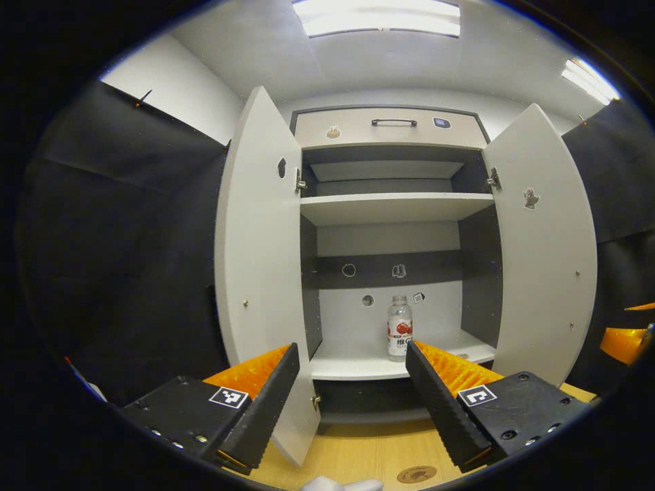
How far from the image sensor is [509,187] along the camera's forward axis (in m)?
0.310

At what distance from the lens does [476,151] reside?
386 millimetres

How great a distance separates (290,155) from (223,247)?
0.261 metres

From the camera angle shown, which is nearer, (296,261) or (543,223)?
(543,223)

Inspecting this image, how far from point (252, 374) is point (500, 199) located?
0.515m

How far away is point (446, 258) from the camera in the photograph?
631mm

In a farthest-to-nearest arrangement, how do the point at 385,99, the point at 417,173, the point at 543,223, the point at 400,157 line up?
the point at 385,99
the point at 417,173
the point at 400,157
the point at 543,223

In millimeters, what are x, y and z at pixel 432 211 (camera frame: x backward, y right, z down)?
(-505, 260, -98)

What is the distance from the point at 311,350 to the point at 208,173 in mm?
987

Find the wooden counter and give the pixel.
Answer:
(360, 453)

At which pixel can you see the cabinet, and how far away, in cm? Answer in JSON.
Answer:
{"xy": [391, 127], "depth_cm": 41.6}

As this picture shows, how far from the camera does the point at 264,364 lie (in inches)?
4.57

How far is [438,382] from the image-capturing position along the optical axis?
0.258 feet

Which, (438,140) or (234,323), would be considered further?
(438,140)

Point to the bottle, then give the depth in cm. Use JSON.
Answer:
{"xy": [400, 327], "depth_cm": 44.4}

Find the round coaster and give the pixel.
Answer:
(416, 474)

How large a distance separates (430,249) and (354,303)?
31.0 cm

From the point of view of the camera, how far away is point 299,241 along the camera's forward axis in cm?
43.1

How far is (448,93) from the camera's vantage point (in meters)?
1.399

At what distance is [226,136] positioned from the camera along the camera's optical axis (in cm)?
138.8

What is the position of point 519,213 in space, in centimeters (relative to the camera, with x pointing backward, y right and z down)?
(-29.1, 35.3, -7.3)
